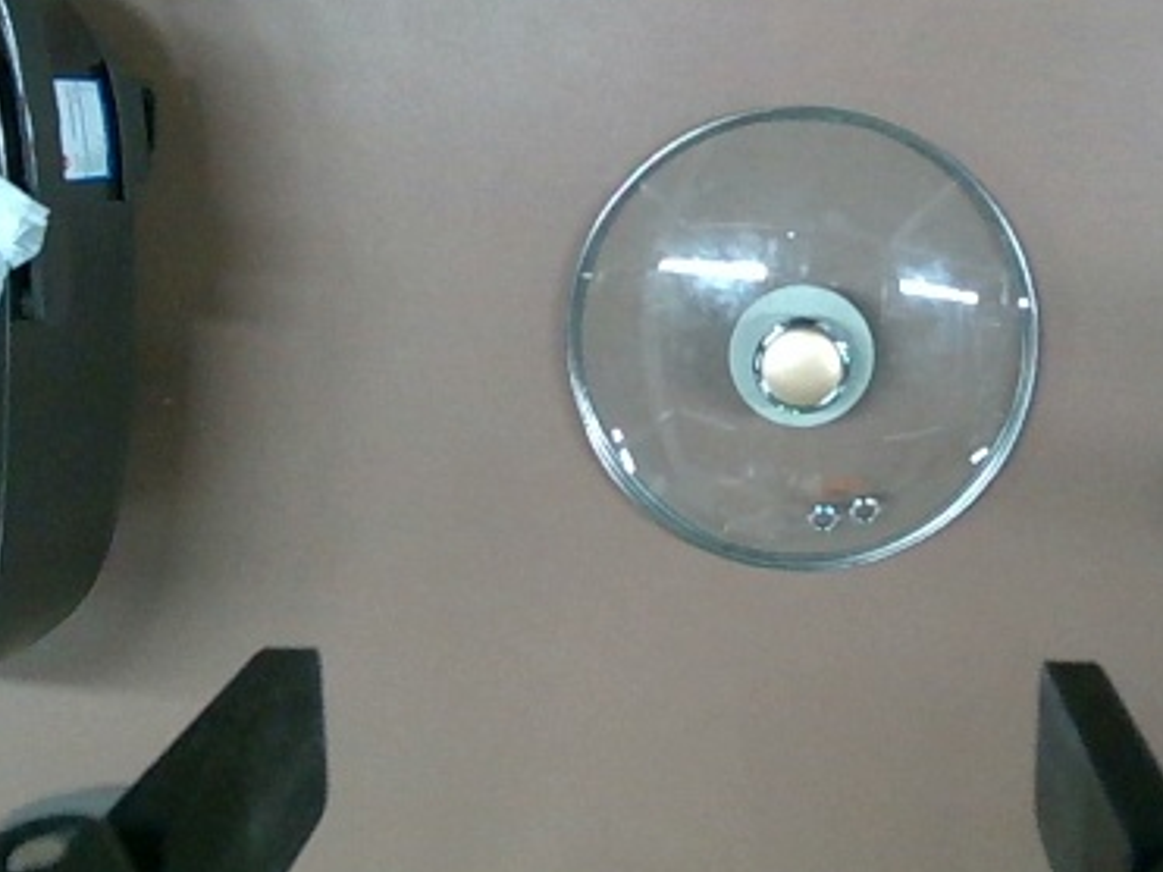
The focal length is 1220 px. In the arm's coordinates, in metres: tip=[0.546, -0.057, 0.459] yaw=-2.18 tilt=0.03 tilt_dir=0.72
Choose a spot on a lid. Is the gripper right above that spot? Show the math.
Lid: at (800, 308)
Spot straight below the gripper: (768, 328)
Offset right in the picture: about 0.016 m
Offset up in the picture: about 0.009 m
Picture right, in the arm's axes = (cos(yaw), sin(yaw)) = (cos(-2.18), sin(-2.18)) = (-0.572, -0.820)
Picture up, in the arm's axes = (-sin(yaw), cos(yaw)) = (0.820, -0.572)
Move = offset right * picture right + offset up * picture up = 0.016 * (-0.572, -0.820) + 0.009 * (0.820, -0.572) = (-0.002, -0.018) m
Goal = tip + move = (0.546, -0.057) + (-0.002, -0.018) = (0.544, -0.075) m
Length of the move = sqrt((-0.002)^2 + (-0.018)^2) = 0.018 m
Lined up (within 0.02 m)? 0.018 < 0.02, so yes
